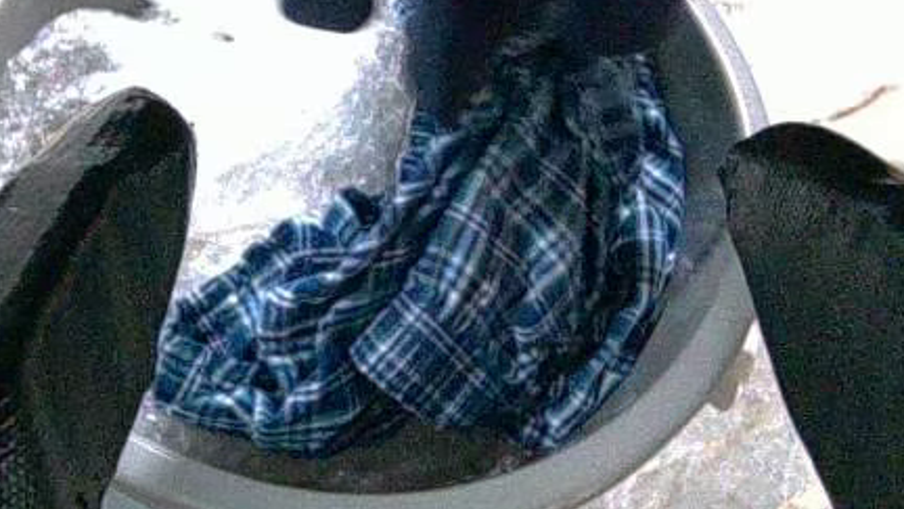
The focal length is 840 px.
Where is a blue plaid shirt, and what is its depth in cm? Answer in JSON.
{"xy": [490, 246], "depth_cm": 32.6}
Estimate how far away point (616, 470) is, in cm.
26.6
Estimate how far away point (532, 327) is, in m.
0.333
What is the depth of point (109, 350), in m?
0.075
